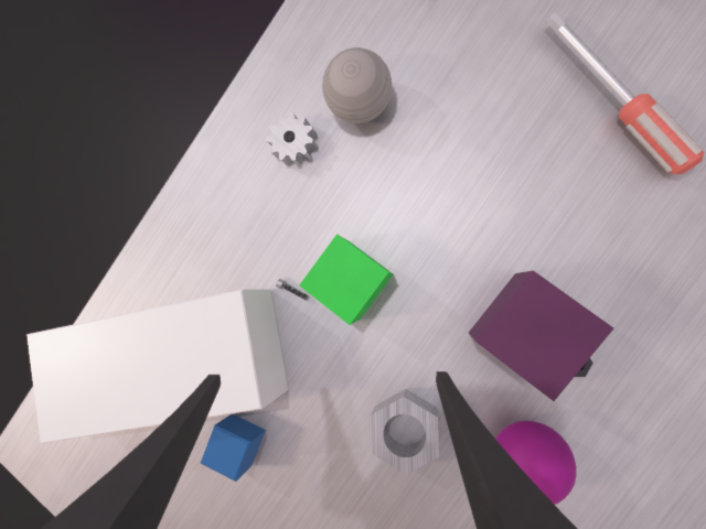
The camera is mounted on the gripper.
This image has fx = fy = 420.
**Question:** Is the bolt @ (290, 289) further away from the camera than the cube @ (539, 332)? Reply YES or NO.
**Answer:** YES

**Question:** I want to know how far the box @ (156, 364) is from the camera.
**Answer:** ~25 centimetres

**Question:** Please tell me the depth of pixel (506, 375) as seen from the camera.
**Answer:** ~26 centimetres

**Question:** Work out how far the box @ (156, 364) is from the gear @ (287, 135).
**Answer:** ~16 centimetres

